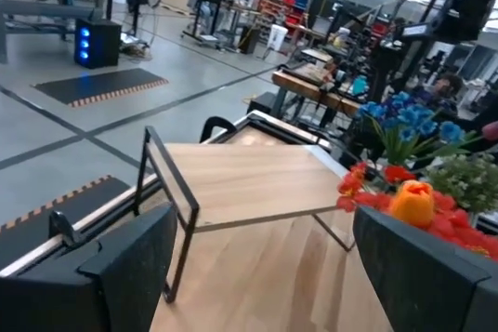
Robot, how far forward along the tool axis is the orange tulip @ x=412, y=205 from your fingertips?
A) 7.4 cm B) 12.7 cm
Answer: B
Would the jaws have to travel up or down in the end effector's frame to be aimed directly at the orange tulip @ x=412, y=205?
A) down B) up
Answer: A
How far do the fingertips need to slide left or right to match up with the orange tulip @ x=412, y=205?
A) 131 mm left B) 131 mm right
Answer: B
